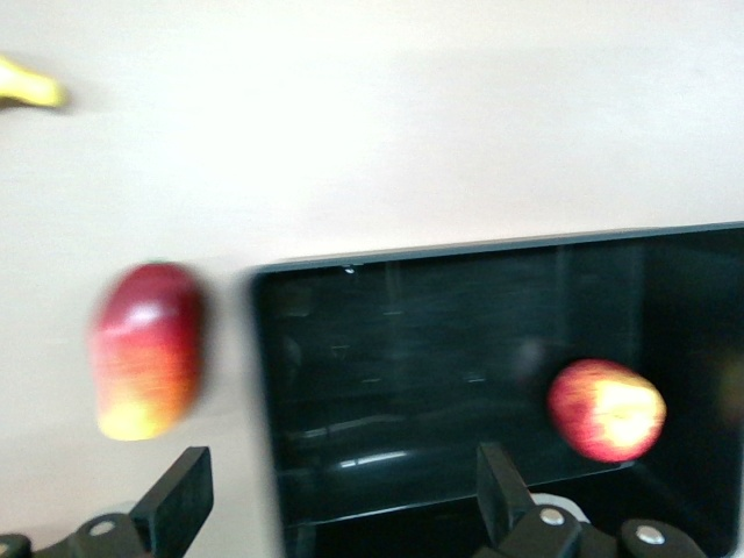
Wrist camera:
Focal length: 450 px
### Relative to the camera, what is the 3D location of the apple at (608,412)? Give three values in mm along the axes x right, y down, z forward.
(170, 94, 327)

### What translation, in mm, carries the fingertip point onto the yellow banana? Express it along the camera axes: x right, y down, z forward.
(-197, -179, 100)

